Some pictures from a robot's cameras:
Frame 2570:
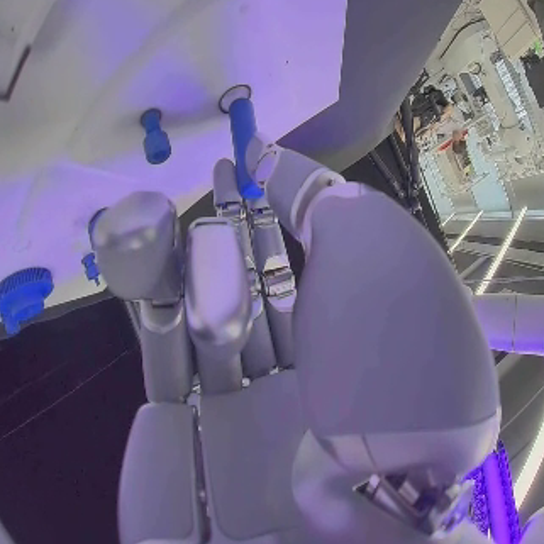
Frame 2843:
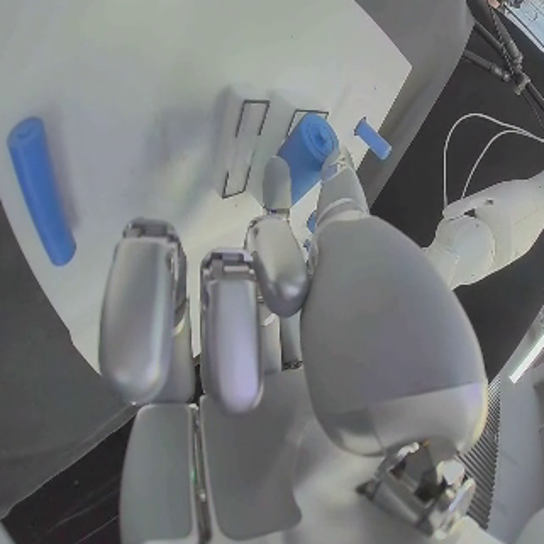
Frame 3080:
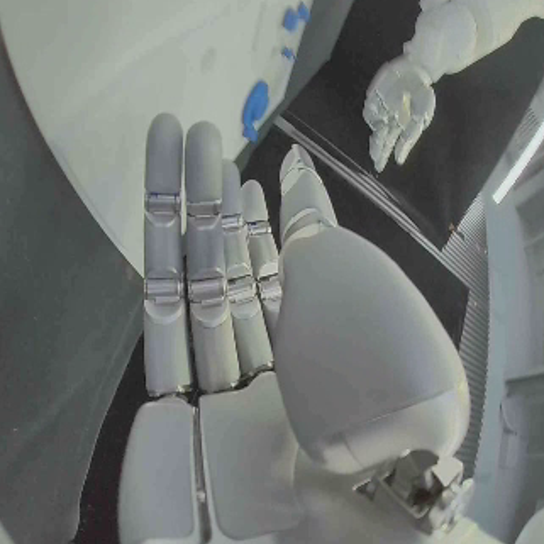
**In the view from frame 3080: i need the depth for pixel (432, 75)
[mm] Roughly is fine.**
259 mm

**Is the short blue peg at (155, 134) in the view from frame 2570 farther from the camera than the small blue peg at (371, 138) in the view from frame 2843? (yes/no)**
No

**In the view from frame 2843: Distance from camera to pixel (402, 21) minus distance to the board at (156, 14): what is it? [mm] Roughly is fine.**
79 mm

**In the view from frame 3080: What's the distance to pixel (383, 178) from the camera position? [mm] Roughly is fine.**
1009 mm

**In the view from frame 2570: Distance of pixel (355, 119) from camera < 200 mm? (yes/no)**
No

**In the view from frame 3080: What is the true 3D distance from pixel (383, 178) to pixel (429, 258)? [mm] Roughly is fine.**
444 mm

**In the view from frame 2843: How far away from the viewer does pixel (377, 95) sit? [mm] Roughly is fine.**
201 mm

